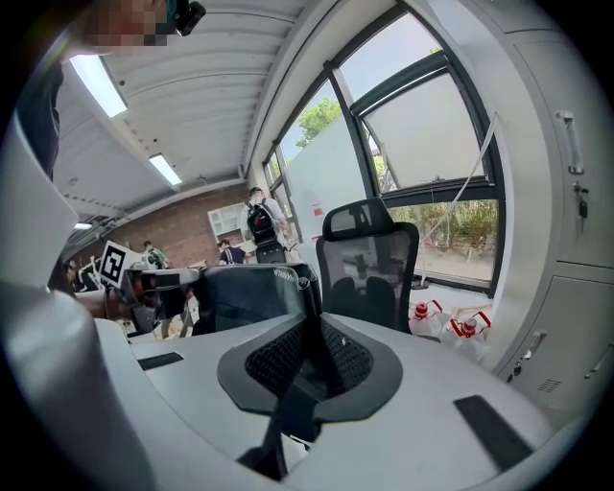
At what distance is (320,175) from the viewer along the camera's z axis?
1.66 meters

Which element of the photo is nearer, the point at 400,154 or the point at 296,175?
the point at 400,154

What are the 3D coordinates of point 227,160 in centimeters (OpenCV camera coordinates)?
(-198.2, -198.4, 286.9)

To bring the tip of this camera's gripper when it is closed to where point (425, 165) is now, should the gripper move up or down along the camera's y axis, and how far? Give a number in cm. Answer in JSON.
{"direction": "up", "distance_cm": 63.0}

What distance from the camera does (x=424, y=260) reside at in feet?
3.47

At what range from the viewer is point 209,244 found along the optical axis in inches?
136.14

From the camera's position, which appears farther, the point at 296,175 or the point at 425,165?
the point at 296,175

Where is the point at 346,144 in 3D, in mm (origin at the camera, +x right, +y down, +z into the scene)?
(334, -951, 1197)

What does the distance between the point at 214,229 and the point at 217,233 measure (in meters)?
0.13

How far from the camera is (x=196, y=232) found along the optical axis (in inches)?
129.04

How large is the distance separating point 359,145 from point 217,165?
3.40 meters

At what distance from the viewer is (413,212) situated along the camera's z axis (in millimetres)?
1023

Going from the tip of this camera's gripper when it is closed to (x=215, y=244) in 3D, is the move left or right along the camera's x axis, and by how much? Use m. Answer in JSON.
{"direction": "left", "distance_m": 2.622}

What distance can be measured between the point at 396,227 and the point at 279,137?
8.507 feet

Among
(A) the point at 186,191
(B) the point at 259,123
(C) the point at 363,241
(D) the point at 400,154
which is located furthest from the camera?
(A) the point at 186,191

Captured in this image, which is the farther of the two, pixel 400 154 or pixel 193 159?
pixel 193 159

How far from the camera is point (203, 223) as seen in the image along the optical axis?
3361 mm

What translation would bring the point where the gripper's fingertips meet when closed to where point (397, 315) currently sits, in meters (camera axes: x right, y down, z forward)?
(0.362, 0.240, 0.406)

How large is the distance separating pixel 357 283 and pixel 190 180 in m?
4.38

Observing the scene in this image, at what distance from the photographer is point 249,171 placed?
10.793ft

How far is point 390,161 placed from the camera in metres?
1.03

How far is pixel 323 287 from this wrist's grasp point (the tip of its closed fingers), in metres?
0.69

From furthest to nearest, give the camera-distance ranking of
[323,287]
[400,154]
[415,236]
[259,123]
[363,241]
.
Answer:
[259,123], [400,154], [323,287], [363,241], [415,236]

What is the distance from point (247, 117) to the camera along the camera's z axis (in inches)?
68.81

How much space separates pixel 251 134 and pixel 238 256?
223.1 cm

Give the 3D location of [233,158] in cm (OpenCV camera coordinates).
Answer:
(-185.6, -204.1, 291.0)

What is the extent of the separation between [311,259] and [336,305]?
22.96 inches
